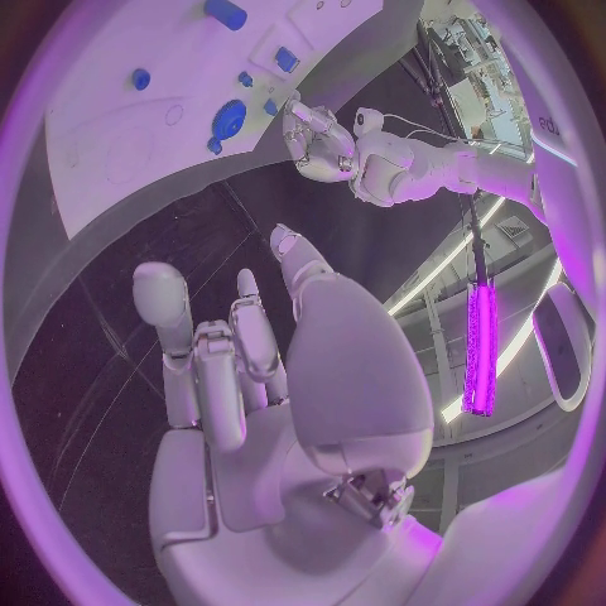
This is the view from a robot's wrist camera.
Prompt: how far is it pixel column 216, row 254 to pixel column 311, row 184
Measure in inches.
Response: Close to 25.1 inches.

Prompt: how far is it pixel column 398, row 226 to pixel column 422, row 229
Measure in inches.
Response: Close to 9.1 inches.

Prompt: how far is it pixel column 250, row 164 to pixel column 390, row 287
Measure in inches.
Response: Close to 45.9 inches.

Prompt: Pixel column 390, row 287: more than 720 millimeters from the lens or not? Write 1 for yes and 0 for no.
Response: 1

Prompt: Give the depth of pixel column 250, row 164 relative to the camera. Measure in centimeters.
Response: Estimated at 42.4 centimeters.

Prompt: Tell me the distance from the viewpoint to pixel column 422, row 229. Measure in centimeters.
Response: The depth is 102.5 centimeters.

